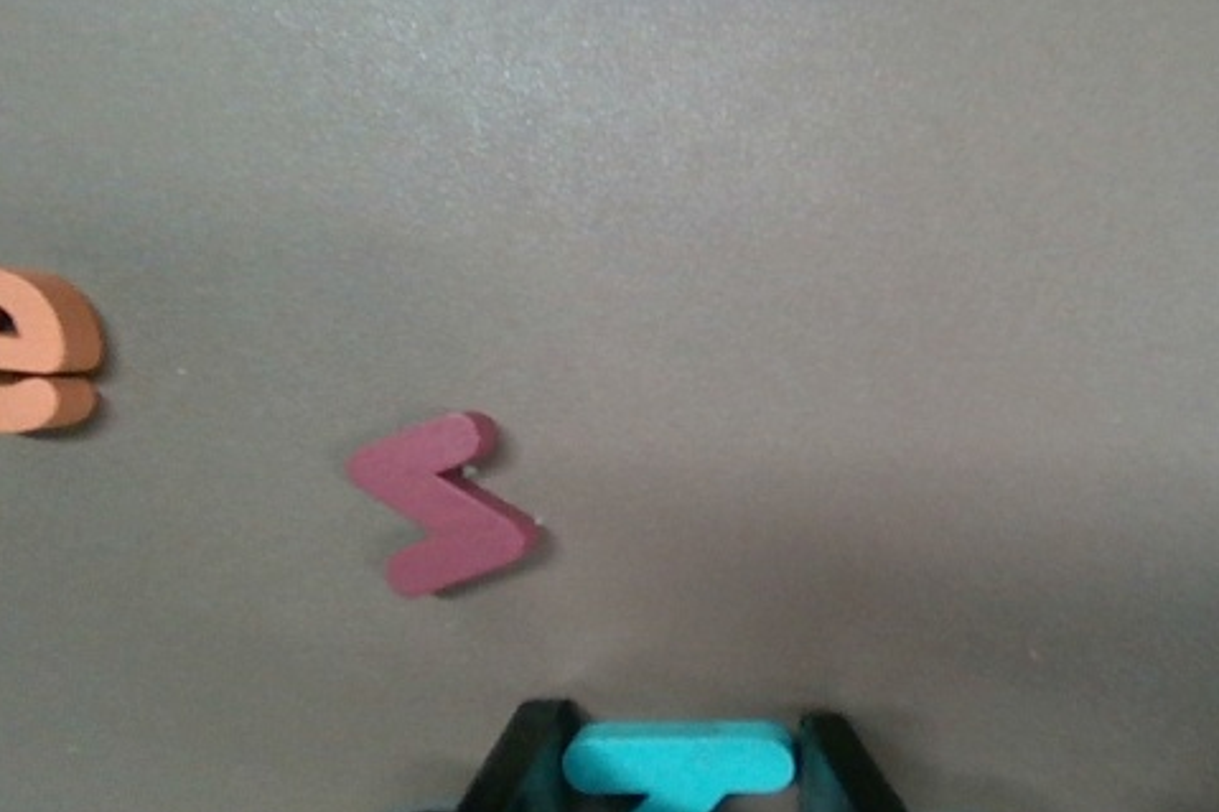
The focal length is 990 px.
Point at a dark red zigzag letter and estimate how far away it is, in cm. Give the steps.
Pixel: (446, 507)
Opposite edges: (416, 423), (474, 581)
Apparent span = √((474 − 416)² + (581 − 423)²) = 168 px
True span ≈ 2.5 cm
Distance from the camera = focal length × true span / apparent span = 990 × 2.5 / 168 = 14.7 cm
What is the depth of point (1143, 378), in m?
0.147
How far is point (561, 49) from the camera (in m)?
0.149
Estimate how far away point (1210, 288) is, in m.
0.145
